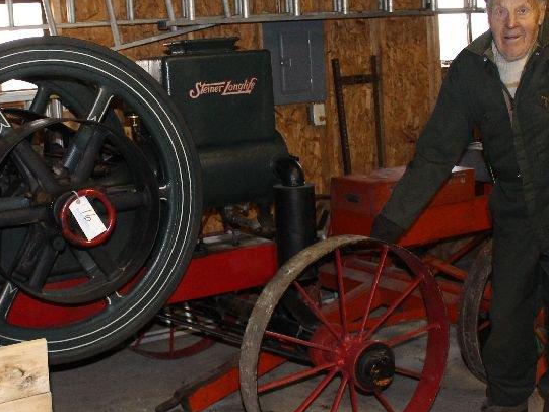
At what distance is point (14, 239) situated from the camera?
9.96ft

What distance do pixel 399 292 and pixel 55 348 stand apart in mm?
1720

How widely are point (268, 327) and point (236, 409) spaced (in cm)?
51

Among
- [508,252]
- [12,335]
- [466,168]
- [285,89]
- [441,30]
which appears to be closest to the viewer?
[12,335]

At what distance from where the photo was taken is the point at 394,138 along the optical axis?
6.93 m

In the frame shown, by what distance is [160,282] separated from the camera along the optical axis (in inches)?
121

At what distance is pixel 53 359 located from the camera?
2854 mm

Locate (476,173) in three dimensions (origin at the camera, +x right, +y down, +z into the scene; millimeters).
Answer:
(1120, -183, 4974)

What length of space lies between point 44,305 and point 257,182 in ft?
3.39

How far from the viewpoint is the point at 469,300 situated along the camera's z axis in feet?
12.4

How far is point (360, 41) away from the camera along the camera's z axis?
264 inches

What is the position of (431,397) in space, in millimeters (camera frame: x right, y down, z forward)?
(618, 757, 3484)

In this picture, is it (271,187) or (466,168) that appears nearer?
(271,187)

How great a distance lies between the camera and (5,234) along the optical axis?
9.90 feet

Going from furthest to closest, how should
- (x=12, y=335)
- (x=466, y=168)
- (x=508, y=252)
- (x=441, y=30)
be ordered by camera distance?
(x=441, y=30)
(x=466, y=168)
(x=508, y=252)
(x=12, y=335)

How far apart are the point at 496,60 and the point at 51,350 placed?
6.37ft

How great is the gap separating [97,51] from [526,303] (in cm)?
193

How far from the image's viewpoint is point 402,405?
3.93 meters

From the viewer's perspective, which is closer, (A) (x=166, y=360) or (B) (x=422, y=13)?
(A) (x=166, y=360)

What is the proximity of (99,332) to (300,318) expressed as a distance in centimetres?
89

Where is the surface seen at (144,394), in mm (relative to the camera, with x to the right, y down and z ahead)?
(-633, 920, 4175)

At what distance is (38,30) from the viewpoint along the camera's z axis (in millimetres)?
5594

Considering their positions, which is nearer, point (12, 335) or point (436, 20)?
point (12, 335)
